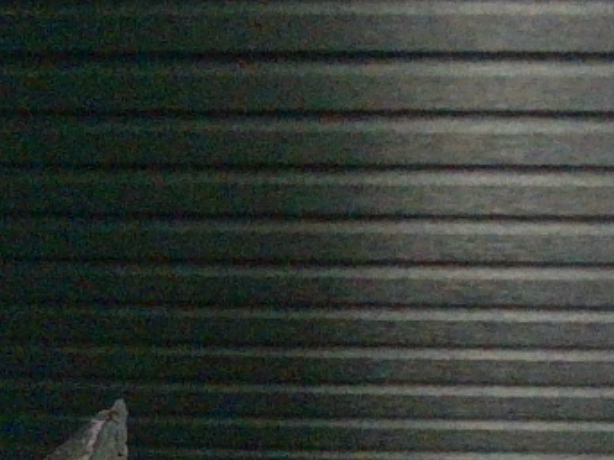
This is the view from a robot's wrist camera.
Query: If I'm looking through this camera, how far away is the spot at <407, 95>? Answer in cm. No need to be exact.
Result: approximately 29 centimeters
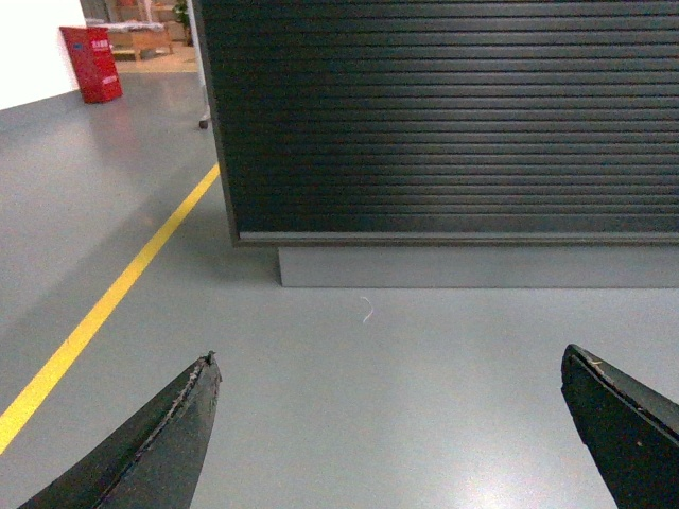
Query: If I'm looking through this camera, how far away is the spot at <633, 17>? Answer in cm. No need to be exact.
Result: approximately 75 centimeters
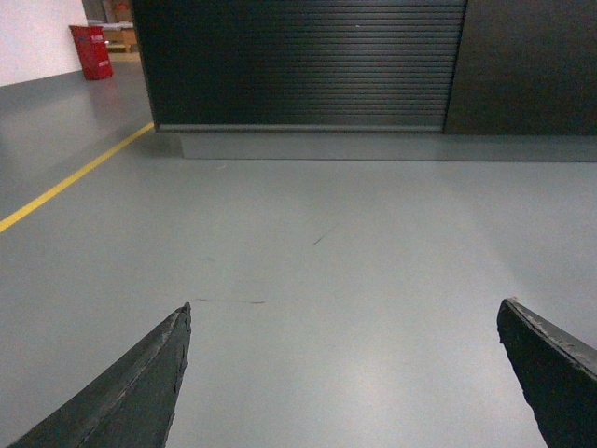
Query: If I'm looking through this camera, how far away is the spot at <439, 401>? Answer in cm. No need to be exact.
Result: approximately 72 centimeters
